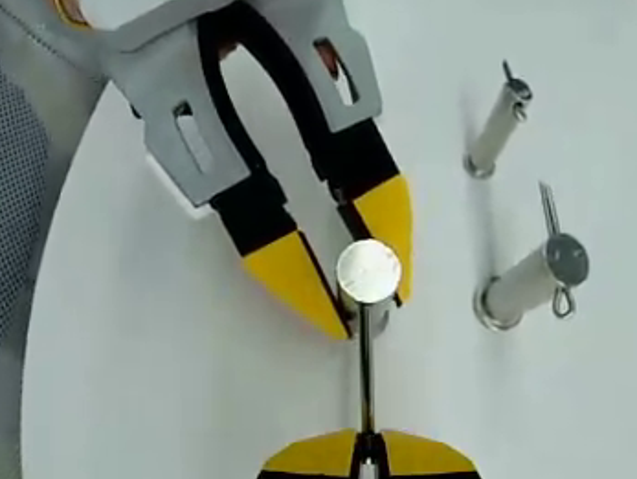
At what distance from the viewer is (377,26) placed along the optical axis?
24.9 centimetres

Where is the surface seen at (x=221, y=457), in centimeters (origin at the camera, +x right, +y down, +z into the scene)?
(-4.5, 9.5, 14.8)

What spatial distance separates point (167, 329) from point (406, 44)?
0.753 feet

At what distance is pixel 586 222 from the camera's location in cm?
18.2

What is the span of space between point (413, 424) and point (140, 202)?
17.9cm

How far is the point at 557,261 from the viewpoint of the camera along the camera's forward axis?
109 millimetres

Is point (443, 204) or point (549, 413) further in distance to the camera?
point (443, 204)

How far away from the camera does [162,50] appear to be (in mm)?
109

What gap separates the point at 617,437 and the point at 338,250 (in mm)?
177

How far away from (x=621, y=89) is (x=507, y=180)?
0.170 m

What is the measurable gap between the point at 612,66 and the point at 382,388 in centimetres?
31.8

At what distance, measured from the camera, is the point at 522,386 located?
0.500 feet

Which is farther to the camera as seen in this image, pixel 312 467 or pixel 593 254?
pixel 593 254

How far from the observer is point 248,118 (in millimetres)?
218

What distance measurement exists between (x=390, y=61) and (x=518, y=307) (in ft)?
0.575

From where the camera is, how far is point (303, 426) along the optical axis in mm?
152

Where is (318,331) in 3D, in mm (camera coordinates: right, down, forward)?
(0, 40, 169)

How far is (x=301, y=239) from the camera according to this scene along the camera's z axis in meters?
0.127

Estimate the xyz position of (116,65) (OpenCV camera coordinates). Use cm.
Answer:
(-6.8, -5.8, 10.7)

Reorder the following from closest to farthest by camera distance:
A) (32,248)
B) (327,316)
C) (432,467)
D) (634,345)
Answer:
1. (432,467)
2. (327,316)
3. (634,345)
4. (32,248)

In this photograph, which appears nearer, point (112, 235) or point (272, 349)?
point (272, 349)

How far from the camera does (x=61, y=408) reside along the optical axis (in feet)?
0.514

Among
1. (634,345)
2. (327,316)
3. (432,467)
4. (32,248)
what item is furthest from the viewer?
(32,248)
